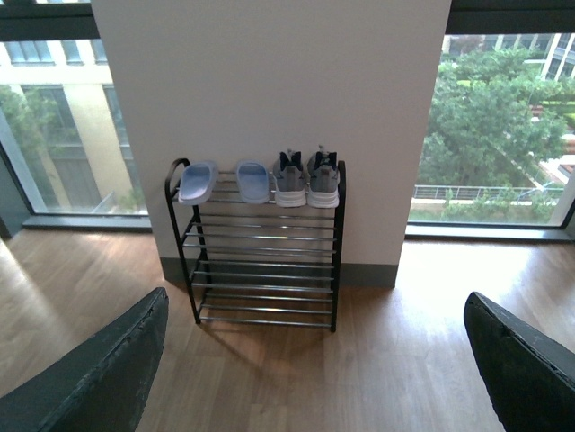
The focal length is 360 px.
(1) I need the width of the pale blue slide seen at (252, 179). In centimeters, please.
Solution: Maybe 9.0 centimeters.
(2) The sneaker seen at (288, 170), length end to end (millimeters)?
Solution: I'd put the sneaker seen at (288, 170) at 142 millimeters.
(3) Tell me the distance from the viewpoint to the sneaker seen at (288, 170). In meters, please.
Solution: About 0.939 meters from the camera.
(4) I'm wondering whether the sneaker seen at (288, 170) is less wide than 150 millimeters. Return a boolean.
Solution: True
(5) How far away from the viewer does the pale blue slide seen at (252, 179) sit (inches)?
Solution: It's about 40.0 inches away.
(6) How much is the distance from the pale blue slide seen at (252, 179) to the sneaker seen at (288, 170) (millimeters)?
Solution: 128 millimeters or so.
